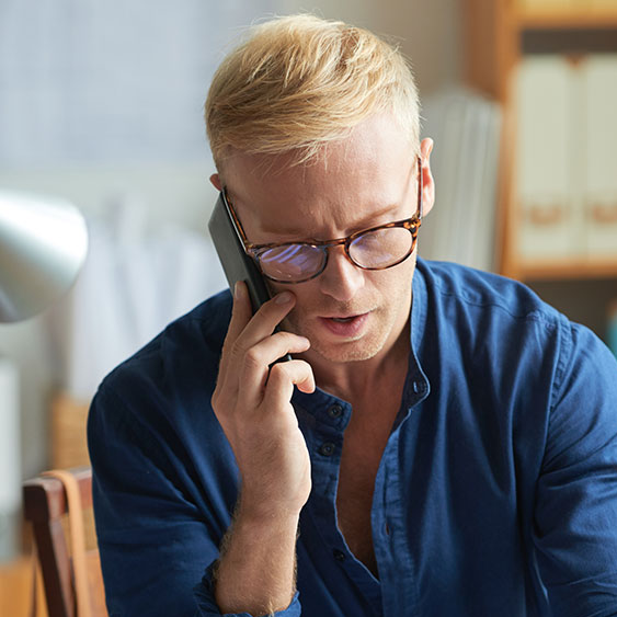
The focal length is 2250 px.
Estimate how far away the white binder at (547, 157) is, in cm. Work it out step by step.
Opposite edges: (543, 55), (548, 259)
True size ≈ 31.9 cm
Apparent size = √((548 - 543)² + (259 - 55)²) = 204 px
Distance from the camera = focal length × true size / apparent size = 2250 × 31.9 / 204 = 351.8 cm
